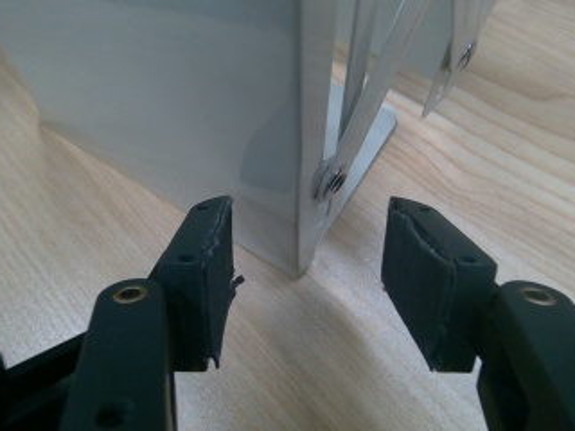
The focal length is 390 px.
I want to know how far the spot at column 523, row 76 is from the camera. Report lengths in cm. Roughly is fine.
Approximately 18 centimetres.

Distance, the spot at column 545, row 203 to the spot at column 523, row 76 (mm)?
Approximately 68 millimetres.

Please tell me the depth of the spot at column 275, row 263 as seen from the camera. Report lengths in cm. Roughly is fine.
Approximately 14 centimetres.

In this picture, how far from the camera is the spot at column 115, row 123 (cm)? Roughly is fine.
Approximately 12 centimetres.

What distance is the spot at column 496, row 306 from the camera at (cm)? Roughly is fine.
Approximately 7 centimetres.

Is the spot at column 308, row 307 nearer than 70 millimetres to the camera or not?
No.

